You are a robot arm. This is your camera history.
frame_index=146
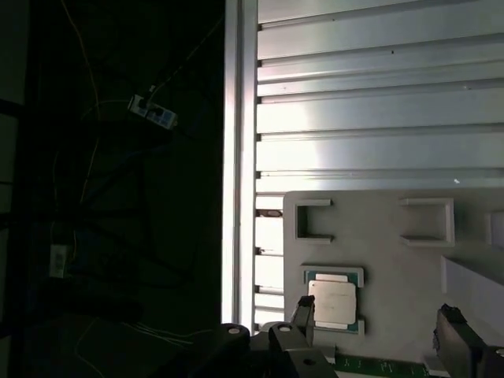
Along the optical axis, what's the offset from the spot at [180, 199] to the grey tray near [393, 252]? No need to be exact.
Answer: Roughly -1.02 m
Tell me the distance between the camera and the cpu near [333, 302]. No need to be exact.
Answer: Roughly 0.28 m
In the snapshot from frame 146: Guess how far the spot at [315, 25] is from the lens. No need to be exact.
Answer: Roughly 0.31 m
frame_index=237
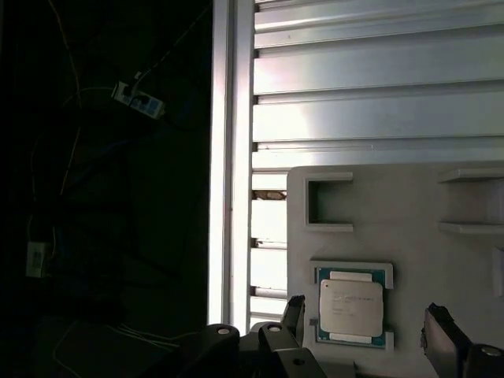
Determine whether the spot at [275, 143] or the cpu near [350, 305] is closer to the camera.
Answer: The cpu near [350, 305]
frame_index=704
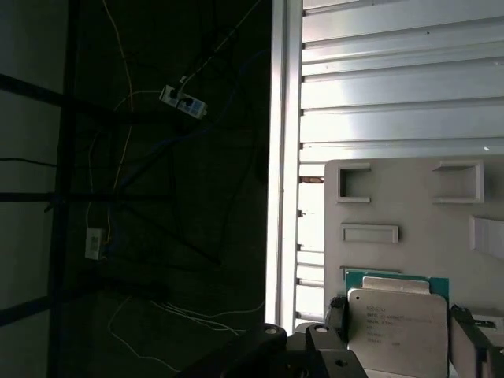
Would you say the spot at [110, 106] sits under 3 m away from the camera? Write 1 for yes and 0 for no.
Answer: 1
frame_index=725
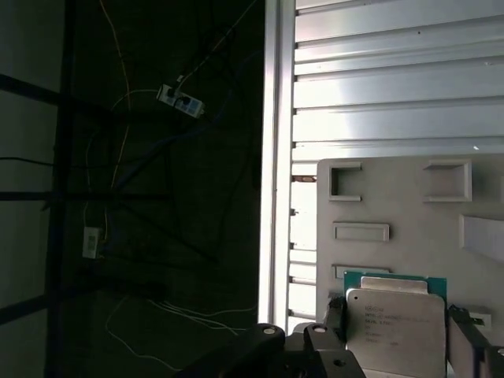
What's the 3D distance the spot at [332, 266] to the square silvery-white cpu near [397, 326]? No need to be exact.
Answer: Roughly 0.20 m
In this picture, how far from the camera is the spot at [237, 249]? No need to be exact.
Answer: Roughly 1.19 m
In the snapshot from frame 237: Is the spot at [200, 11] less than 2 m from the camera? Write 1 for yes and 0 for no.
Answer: 1
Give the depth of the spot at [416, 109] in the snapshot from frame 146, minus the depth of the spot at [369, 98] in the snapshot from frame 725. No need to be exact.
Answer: -0.06 m
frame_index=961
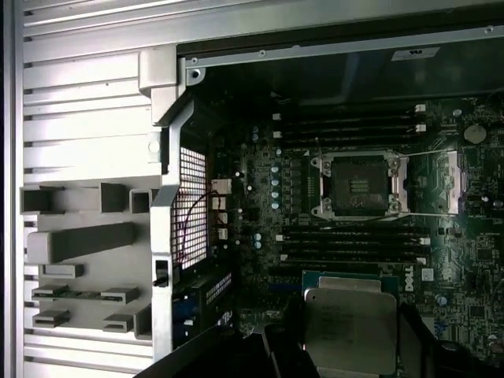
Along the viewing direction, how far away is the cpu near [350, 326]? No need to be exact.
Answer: Roughly 0.13 m
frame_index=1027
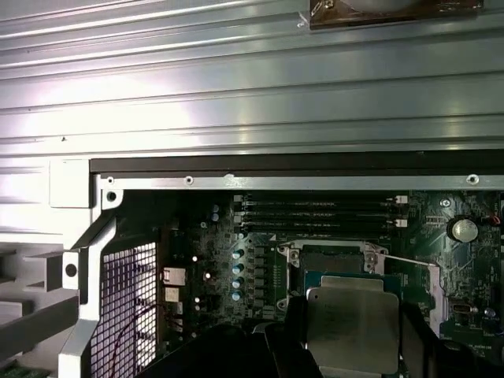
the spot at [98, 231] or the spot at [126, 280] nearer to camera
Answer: The spot at [98, 231]
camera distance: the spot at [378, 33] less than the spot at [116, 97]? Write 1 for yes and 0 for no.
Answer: 1
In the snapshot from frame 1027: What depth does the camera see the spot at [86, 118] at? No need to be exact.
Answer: Roughly 0.37 m
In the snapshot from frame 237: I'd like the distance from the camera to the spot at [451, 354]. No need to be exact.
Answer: Roughly 0.11 m
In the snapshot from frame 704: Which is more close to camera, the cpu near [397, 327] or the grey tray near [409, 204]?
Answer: The cpu
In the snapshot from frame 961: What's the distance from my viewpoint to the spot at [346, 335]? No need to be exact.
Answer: Roughly 0.13 m
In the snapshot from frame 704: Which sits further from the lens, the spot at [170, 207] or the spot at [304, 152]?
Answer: The spot at [170, 207]
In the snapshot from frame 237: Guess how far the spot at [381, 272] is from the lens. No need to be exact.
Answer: Roughly 0.22 m
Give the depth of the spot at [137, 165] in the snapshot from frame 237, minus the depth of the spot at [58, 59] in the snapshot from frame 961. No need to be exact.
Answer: 0.83 m
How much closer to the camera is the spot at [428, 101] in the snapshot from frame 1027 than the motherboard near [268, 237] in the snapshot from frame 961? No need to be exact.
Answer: 0.06 m
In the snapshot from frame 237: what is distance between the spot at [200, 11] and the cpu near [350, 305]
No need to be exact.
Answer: Roughly 1.28 m
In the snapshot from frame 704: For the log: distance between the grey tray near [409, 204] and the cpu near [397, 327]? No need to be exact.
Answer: Roughly 0.21 m
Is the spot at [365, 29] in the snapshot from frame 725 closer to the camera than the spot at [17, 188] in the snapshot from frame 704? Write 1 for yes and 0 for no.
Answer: 1
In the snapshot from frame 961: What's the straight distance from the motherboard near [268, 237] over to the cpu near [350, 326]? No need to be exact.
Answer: Roughly 0.22 m
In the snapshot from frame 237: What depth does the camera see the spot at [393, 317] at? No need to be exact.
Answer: Roughly 0.22 m
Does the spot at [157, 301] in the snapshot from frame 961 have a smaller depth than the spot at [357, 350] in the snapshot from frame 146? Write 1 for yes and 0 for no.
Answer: 1
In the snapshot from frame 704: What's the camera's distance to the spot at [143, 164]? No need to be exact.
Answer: Roughly 1.33 m
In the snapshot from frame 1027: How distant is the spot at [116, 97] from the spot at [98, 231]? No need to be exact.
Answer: Roughly 0.22 m
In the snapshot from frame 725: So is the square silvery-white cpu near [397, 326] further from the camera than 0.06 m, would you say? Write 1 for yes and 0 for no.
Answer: 1
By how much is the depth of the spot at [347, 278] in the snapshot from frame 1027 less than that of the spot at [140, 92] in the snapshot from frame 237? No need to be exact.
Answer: 1.12 m
